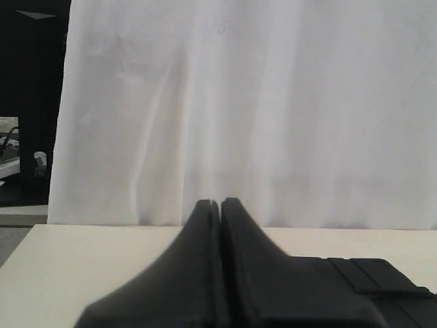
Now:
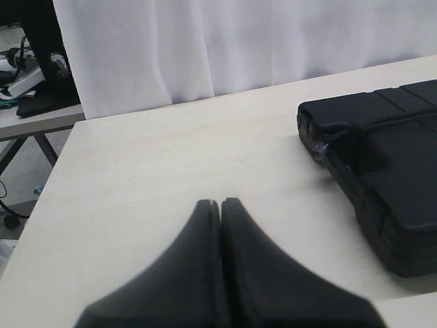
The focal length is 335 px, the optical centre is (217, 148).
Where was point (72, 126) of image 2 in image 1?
[30, 227]
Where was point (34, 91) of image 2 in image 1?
[3, 182]
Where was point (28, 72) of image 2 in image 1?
[5, 161]
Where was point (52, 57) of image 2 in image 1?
[35, 153]
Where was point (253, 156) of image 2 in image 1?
hidden
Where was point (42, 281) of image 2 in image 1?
out of view
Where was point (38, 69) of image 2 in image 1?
[17, 161]
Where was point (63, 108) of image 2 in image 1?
[27, 206]
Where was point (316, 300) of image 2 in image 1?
on the gripper
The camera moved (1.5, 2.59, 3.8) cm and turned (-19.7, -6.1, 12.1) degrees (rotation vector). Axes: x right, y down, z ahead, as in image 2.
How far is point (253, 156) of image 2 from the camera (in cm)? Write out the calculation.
Match in image 1: hidden, so can't triangulate
Depth by eye ≈ 48.2 cm
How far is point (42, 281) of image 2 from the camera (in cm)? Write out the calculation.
Match in image 1: out of view, so can't triangulate
Depth by eye ≈ 35.0 cm
